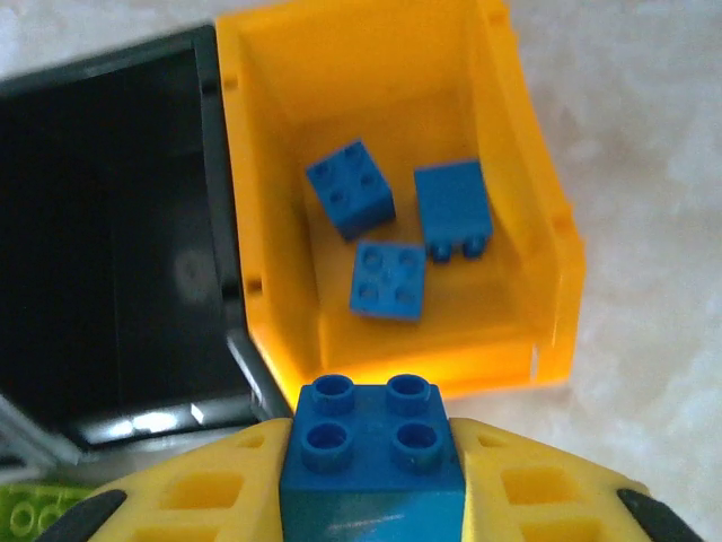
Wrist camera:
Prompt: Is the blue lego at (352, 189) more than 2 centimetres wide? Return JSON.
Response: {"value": true}

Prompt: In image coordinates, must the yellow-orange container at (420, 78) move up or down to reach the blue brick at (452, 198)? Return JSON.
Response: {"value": "down"}

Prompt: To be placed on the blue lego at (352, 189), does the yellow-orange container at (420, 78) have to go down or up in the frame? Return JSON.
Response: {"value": "down"}

